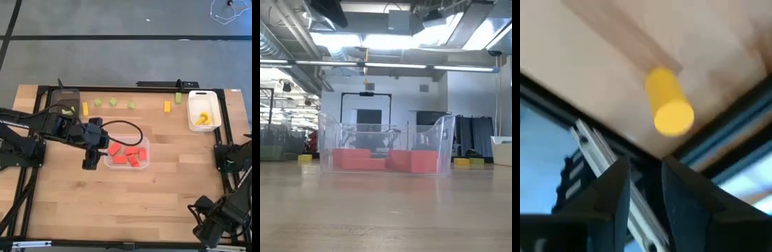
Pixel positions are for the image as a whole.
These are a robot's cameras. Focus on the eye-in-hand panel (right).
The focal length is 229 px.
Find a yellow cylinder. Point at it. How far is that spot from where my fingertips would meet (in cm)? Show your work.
Where the fingertips would meet: pixel (648, 165), depth ≈ 10.9 cm
Yellow cylinder: pixel (668, 103), depth ≈ 16.1 cm
Ahead = object depth − fingertip depth = 16.1 − 10.9 = 5.2 cm
Right of the fingertips ≈ 1.9 cm
Down from the fingertips ≈ -3.5 cm
Total distance = √(ahead² + right² + down²) = √(5.2² + 1.9² + (-3.5)²) = 6.5 cm
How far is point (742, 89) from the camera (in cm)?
22.6
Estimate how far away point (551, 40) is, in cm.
18.8
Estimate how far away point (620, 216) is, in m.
0.068
